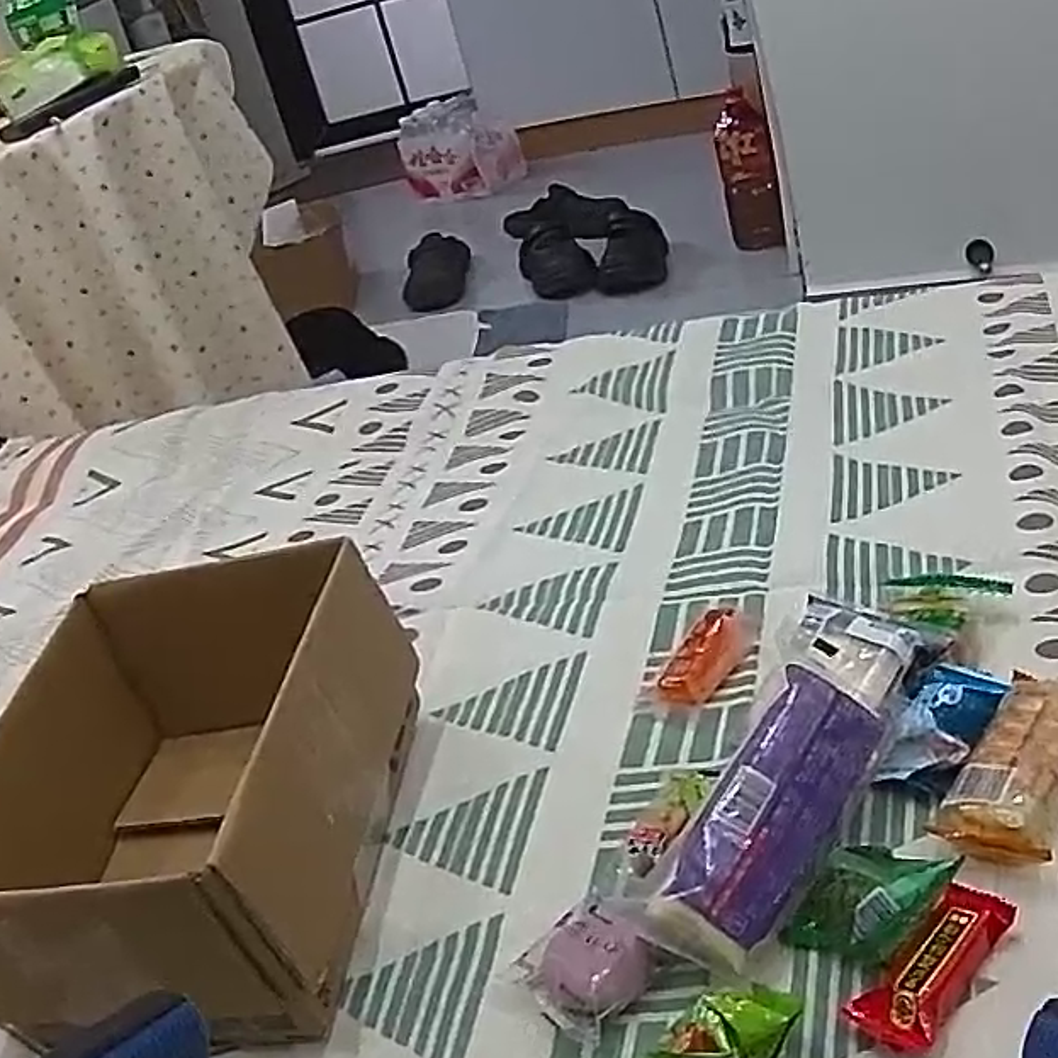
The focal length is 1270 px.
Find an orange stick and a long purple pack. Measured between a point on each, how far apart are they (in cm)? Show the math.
Orange stick: pixel (700, 654), depth ≈ 55.8 cm
Long purple pack: pixel (773, 804), depth ≈ 43.3 cm
Gap across the image ≈ 5.7 cm
Depth gap = 55.8 - 43.3 = 12.5 cm
Straight-line distance = √(gap across the image² + depth gap²) = √(5.7² + 12.5²) = 13.7 cm
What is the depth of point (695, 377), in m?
0.81
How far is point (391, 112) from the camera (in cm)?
336.9
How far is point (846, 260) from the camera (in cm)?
181.2
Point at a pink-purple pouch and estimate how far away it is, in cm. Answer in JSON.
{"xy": [598, 960], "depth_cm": 43.4}
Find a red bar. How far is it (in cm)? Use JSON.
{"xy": [929, 968], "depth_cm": 40.1}
